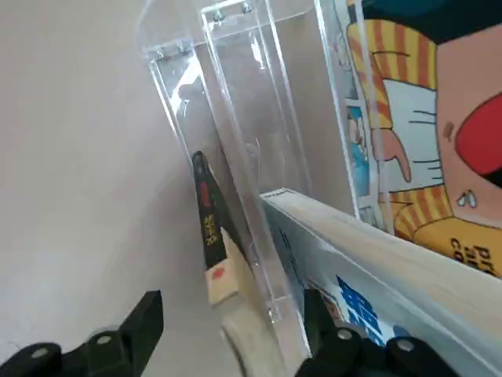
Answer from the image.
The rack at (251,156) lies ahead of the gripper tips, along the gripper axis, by 17.7 centimetres.
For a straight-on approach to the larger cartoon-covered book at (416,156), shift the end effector 7.5 centimetres to the right and 7.1 centimetres up.
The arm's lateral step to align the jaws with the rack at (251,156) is 0.7 centimetres to the right.
